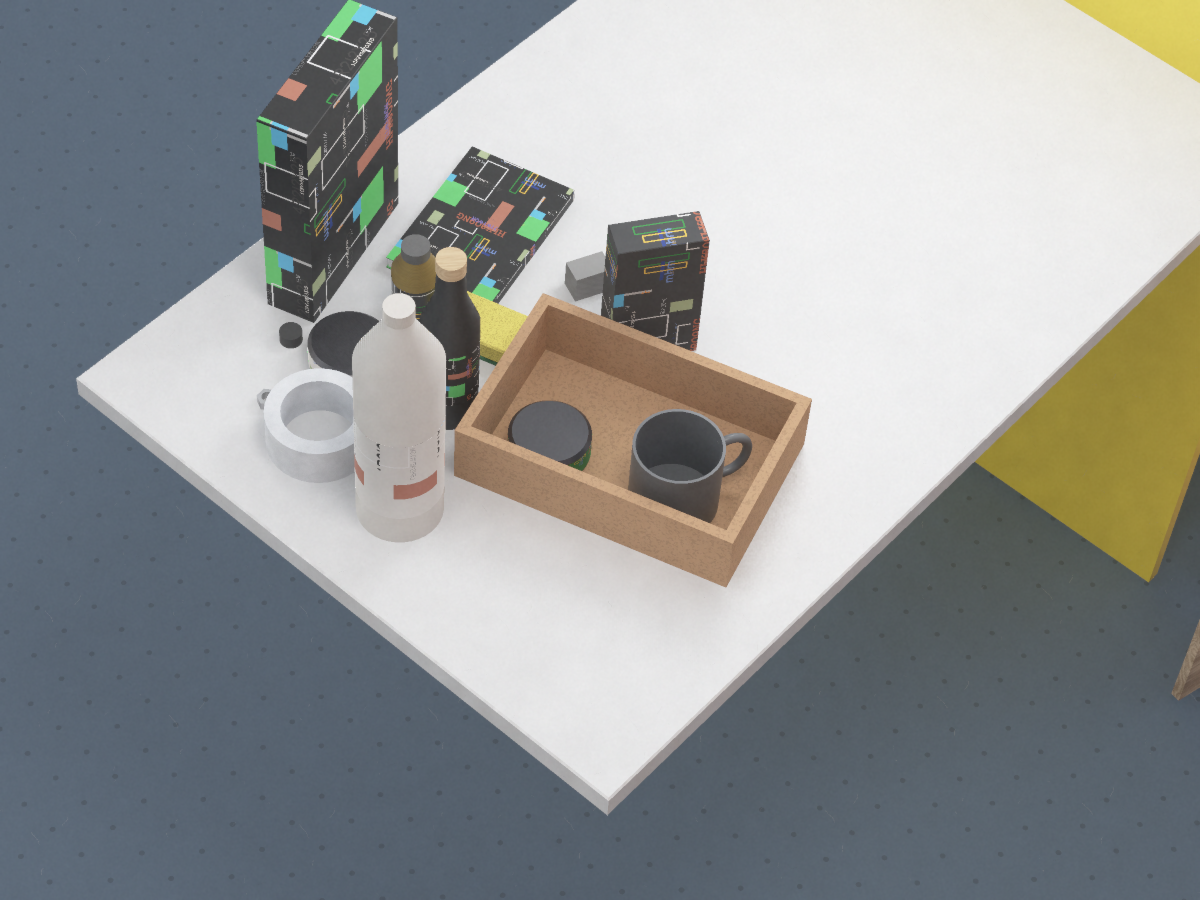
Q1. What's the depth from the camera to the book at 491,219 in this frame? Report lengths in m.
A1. 3.14

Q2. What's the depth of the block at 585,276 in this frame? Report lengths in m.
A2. 3.07

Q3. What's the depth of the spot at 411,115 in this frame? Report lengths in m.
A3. 4.43

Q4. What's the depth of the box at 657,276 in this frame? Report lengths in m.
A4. 2.95

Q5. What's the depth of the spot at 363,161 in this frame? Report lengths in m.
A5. 3.01

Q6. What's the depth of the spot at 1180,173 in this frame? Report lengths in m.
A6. 3.25

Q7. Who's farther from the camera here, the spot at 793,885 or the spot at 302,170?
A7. spot at 793,885

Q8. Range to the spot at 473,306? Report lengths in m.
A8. 2.88

